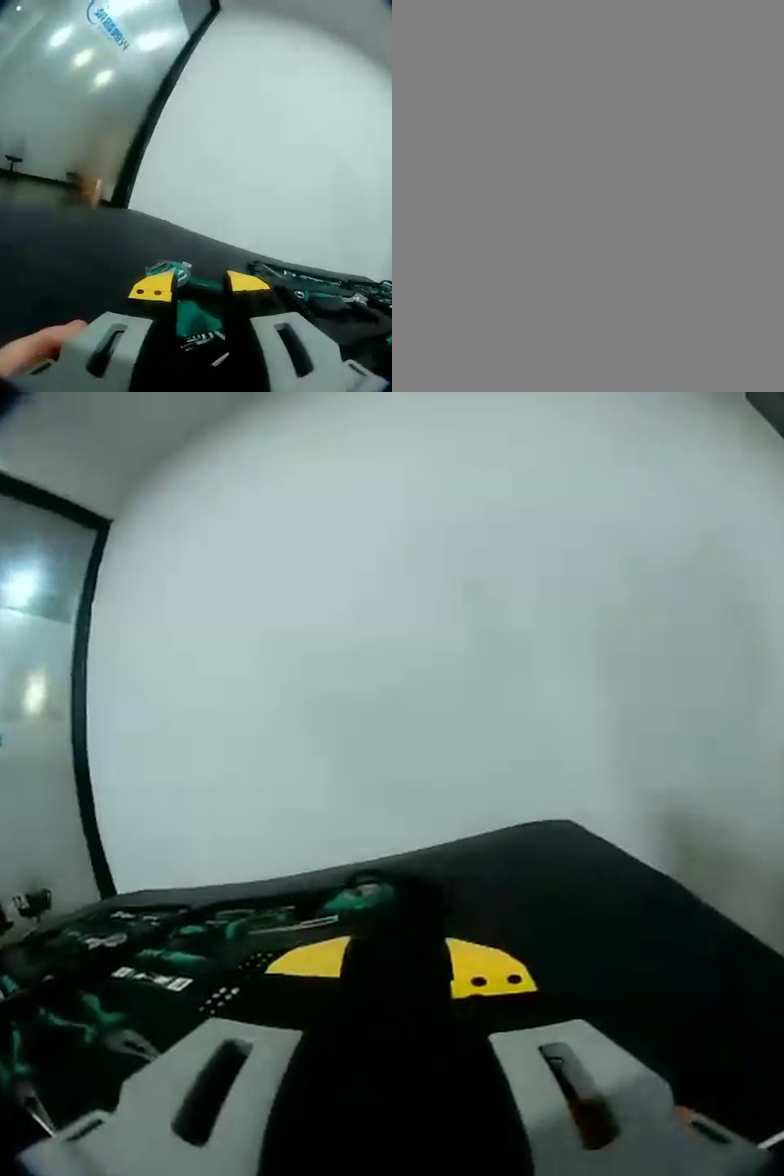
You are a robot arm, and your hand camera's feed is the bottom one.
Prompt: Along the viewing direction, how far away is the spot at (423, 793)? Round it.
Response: 58 cm.

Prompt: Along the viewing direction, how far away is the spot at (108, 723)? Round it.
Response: 77 cm.

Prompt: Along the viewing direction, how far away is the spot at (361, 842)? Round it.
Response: 61 cm.

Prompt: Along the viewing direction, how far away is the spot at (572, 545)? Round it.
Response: 47 cm.

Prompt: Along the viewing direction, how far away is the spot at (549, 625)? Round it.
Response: 50 cm.

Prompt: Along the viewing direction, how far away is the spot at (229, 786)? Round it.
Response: 67 cm.

